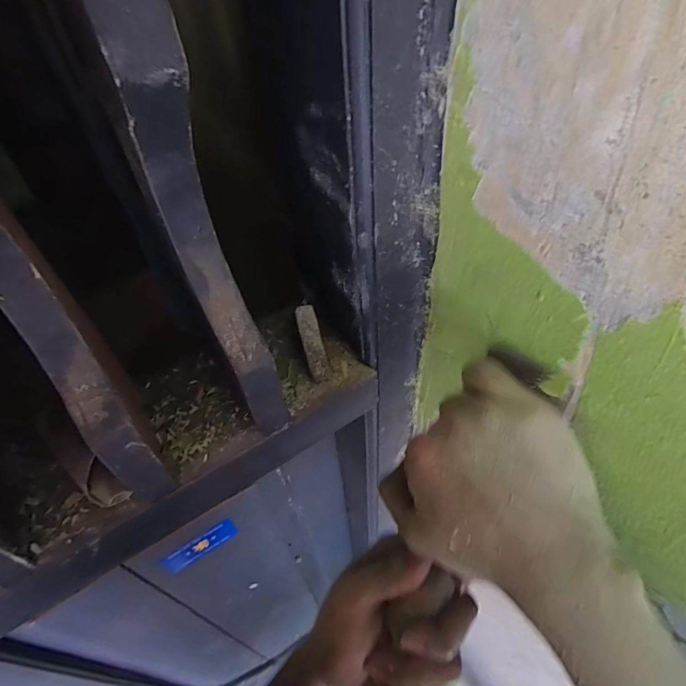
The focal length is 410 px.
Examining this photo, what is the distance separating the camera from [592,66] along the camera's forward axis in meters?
0.137

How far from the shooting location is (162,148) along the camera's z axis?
0.164m

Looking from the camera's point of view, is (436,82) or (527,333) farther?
(527,333)

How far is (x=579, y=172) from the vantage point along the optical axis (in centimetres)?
15.6

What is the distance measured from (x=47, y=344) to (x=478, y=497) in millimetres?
215

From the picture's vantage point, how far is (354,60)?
167 mm

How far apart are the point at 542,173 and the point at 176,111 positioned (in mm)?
143

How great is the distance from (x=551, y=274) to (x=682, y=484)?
0.106 metres

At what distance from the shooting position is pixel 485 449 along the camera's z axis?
0.202 meters

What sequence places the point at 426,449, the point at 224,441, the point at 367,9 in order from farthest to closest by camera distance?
1. the point at 224,441
2. the point at 426,449
3. the point at 367,9

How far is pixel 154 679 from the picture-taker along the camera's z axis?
637 millimetres

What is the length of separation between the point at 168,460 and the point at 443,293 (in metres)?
0.202

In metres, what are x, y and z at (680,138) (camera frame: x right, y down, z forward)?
(0.103, -0.062, 0.126)

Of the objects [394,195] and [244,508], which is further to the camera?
[244,508]

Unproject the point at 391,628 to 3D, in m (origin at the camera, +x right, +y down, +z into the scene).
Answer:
(0.028, 0.164, 0.238)

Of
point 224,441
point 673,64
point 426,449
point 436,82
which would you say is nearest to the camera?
point 673,64

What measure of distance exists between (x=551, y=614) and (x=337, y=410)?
0.565ft

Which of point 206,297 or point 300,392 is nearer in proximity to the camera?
point 206,297

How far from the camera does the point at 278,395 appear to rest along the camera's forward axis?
26.0cm

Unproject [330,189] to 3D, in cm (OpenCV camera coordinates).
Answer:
(-0.7, -8.2, 22.3)

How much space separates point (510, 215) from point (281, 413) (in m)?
0.176

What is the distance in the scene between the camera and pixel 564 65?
0.470 feet

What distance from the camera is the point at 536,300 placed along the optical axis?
200 mm
